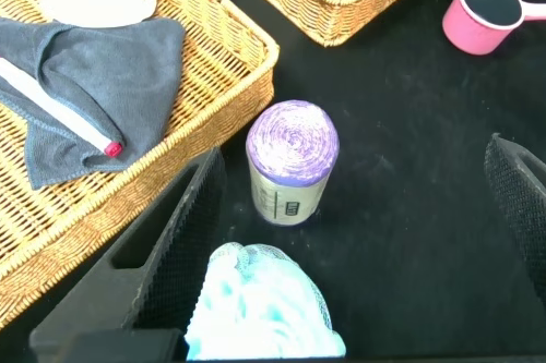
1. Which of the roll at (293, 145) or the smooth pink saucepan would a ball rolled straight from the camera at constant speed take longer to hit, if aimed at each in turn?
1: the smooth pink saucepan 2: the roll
1: the smooth pink saucepan
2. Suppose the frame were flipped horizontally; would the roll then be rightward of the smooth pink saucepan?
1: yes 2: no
1: yes
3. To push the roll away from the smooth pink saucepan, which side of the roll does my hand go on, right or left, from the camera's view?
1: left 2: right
2: right
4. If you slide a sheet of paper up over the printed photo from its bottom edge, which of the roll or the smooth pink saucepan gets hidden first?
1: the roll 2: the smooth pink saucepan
1: the roll
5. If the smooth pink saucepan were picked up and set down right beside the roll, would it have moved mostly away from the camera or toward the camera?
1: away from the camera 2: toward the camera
2: toward the camera
